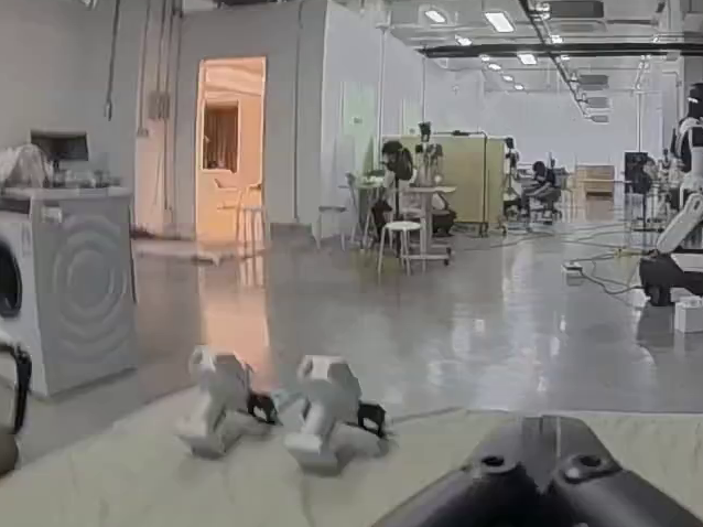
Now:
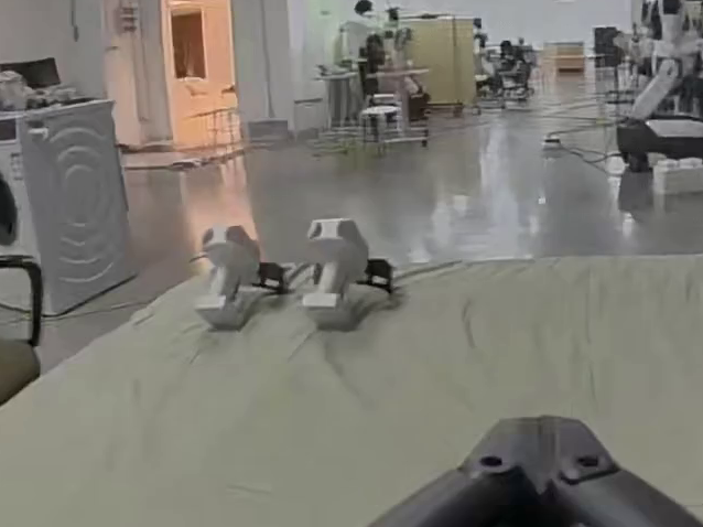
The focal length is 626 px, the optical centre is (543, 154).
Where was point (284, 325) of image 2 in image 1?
[266, 461]
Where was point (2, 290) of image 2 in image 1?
[1, 361]
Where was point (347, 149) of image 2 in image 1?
[368, 262]
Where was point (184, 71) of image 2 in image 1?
[214, 162]
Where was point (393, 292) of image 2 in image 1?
[384, 437]
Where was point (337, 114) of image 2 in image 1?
[361, 224]
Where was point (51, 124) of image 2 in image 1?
[66, 206]
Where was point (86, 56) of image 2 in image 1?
[117, 137]
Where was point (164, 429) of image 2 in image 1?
out of view
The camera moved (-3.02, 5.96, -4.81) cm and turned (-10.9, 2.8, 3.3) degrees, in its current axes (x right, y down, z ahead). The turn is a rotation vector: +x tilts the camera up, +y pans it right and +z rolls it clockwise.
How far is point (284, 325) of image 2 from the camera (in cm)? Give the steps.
Match in image 1: (266, 461)
Lens distortion: too large to triangulate
Estimated depth ≈ 101.5 cm
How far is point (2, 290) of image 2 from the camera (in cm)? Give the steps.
Match in image 1: (1, 361)
Lens distortion: too large to triangulate
Estimated depth ≈ 200.9 cm
